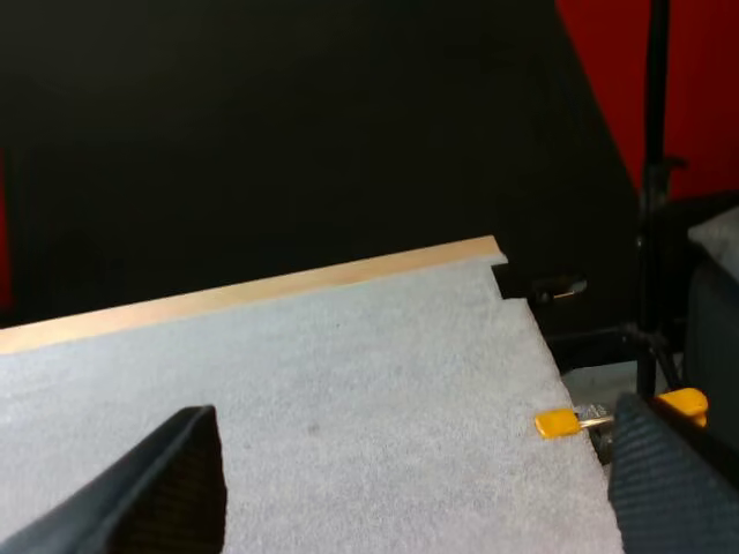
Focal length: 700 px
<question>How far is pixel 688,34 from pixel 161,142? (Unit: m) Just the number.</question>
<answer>0.93</answer>
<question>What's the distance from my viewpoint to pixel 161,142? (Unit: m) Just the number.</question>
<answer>1.24</answer>
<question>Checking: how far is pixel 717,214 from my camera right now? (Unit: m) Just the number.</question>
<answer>1.11</answer>
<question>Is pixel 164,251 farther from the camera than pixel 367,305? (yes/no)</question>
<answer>yes</answer>
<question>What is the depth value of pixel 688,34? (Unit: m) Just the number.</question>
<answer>1.20</answer>
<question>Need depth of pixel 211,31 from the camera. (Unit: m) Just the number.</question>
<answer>1.18</answer>
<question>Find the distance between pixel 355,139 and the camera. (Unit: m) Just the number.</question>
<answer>1.27</answer>
